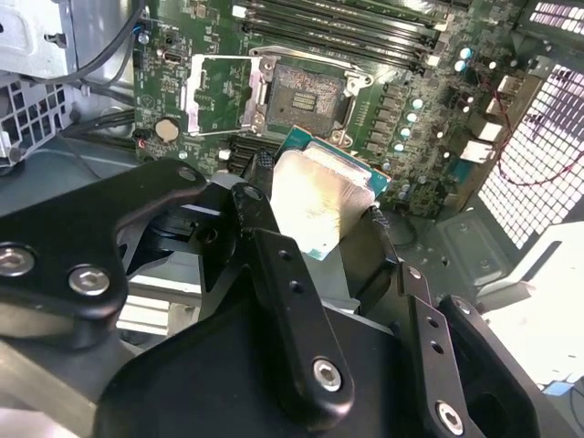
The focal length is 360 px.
What's the range from the camera to the surface at 412,247? Use a full sentence.
The distance between the lens and the surface at 412,247 is 12.9 in.
What distance is the surface at 500,98 from the camera at? Use a full sentence.
The range from the camera to the surface at 500,98 is 11.3 in.
Is the surface at 304,168 out past 4 in from the camera?
yes
From the camera, how far is the surface at 552,101? Tell me briefly.
The camera depth at the surface at 552,101 is 9.8 in.
